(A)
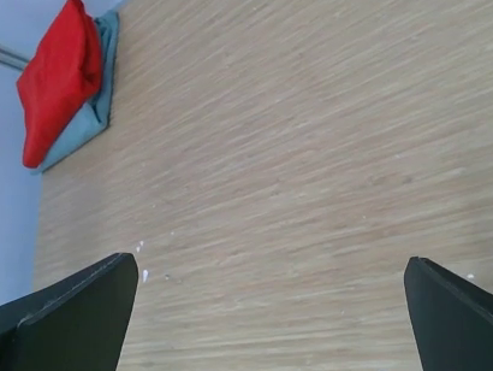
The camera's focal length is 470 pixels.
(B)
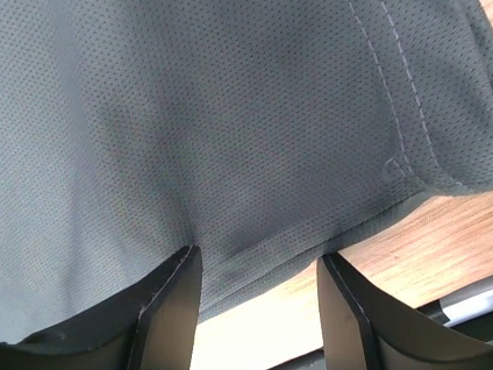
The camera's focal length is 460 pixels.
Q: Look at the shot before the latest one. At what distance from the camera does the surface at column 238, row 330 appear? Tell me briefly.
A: 46.9 cm or so.
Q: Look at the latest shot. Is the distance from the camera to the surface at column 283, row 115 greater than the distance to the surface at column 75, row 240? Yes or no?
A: no
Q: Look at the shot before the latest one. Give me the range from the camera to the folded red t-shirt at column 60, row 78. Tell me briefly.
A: 75.8 cm from the camera.
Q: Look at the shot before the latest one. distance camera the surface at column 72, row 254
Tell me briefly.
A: The camera is 75.1 cm from the surface at column 72, row 254.
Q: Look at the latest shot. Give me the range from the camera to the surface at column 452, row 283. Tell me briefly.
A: Maybe 14.1 cm.
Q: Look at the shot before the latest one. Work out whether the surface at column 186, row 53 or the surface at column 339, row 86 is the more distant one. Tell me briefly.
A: The surface at column 186, row 53 is more distant.
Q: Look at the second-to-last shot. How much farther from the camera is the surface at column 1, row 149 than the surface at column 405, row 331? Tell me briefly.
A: About 56.7 cm further away.
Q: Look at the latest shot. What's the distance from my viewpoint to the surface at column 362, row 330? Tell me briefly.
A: Depth: 8.2 cm.
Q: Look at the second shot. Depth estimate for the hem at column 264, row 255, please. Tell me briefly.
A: It's 14.5 cm away.
